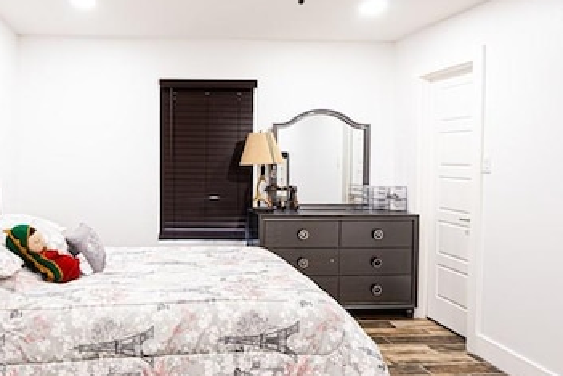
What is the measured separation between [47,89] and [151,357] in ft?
9.89

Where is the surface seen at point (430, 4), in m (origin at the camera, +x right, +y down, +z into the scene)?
(1.03, -1.31, 3.74)

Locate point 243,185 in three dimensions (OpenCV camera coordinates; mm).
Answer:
(-387, -25, 4719)

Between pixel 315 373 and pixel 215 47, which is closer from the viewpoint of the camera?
pixel 315 373

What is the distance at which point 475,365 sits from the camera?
12.0 feet

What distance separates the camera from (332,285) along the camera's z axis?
4.42 m

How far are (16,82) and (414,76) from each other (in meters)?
3.52

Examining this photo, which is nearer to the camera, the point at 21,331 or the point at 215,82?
the point at 21,331

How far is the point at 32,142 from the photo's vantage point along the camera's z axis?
4104 mm

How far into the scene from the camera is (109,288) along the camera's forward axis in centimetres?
227

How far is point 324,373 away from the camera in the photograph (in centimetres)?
224

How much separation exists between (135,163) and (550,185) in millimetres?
3099

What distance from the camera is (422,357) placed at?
147 inches

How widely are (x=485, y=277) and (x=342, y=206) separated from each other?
145 cm

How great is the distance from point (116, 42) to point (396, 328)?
3436 mm

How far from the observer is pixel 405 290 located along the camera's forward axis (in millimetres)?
4616

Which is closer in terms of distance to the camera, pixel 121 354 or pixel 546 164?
pixel 121 354

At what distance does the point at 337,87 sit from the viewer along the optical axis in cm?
484

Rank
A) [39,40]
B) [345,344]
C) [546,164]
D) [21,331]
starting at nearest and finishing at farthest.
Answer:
[21,331]
[345,344]
[546,164]
[39,40]

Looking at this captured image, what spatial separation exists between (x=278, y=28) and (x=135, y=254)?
2.26 m

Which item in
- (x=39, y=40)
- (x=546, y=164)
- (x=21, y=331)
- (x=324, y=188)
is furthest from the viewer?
(x=324, y=188)

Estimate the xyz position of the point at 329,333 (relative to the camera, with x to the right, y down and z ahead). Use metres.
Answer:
(0.19, 0.63, 2.27)

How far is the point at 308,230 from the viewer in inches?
170
